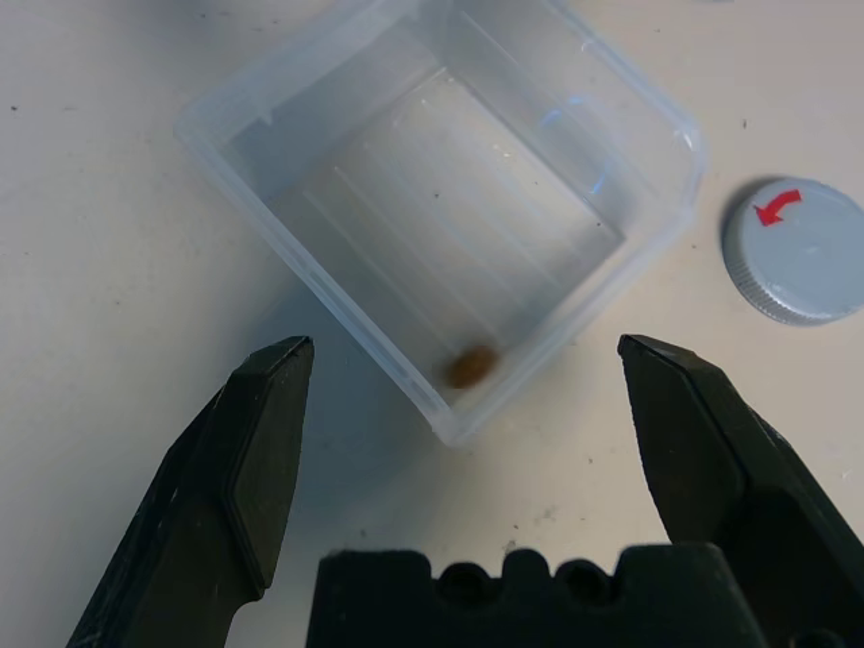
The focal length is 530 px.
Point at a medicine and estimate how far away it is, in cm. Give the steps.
Pixel: (471, 366)
Opposite edges: (446, 384), (494, 349)
Size in the image = √((494 − 446)² + (384 − 349)²) = 59 px
Physical size ≈ 1.9 cm
Distance from the camera = focal length × physical size ÷ size in the image = 530 × 1.9 ÷ 59 = 17.1 cm
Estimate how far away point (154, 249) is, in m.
0.177
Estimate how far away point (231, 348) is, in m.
0.169
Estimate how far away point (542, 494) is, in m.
0.161
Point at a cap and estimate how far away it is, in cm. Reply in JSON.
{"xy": [791, 250], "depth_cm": 17.1}
